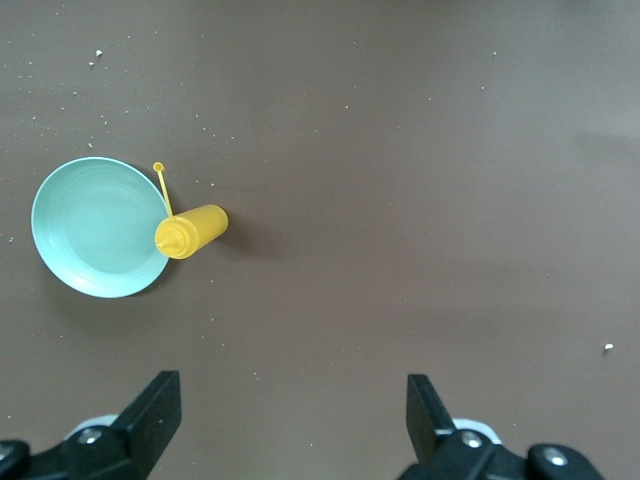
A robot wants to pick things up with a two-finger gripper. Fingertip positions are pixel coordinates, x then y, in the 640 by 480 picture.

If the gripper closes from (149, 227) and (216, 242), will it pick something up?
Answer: Yes

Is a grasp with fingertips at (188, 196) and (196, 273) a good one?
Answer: Yes

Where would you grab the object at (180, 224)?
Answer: [[169, 207], [197, 261]]

